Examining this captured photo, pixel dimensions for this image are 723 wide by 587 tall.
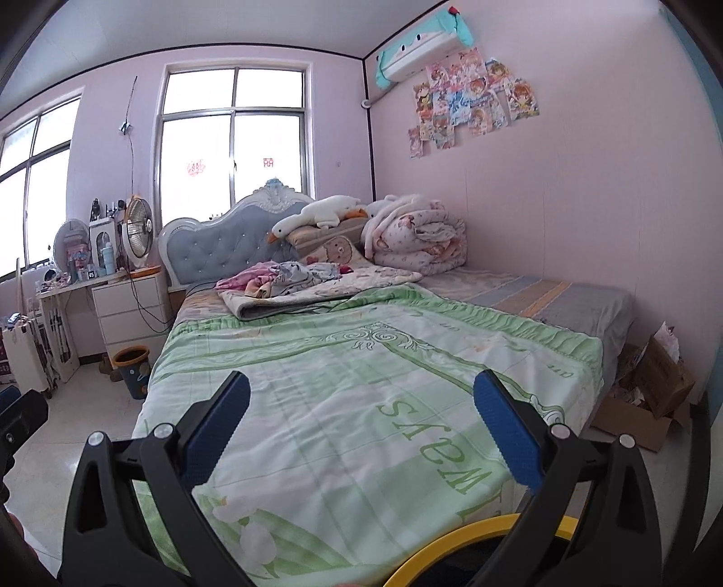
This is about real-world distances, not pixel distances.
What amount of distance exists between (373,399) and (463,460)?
0.20 m

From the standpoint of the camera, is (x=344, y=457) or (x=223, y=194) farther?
(x=223, y=194)

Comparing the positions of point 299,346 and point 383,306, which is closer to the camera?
point 299,346

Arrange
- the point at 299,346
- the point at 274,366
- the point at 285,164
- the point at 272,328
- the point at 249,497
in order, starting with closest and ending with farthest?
the point at 249,497
the point at 274,366
the point at 299,346
the point at 272,328
the point at 285,164

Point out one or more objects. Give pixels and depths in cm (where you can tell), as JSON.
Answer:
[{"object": "green floral quilt", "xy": [362, 361], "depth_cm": 61.2}, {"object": "open cardboard box", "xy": [651, 398]}]

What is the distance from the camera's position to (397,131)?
2.25 metres

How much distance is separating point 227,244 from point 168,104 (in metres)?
1.62

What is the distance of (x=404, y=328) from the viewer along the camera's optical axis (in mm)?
804

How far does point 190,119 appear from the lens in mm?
1824

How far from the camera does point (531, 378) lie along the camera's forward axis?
0.46 m

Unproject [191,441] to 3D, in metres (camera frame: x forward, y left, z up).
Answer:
(0.064, 0.053, -0.045)

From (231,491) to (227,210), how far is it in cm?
244.4

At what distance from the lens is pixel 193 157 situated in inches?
76.27

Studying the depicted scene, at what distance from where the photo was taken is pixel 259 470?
287 millimetres

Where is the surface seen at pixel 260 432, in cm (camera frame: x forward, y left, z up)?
(37.1, 15.9, -21.6)

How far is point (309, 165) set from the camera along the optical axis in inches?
96.58

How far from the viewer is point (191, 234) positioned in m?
1.85

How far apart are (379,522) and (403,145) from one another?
2.59 m
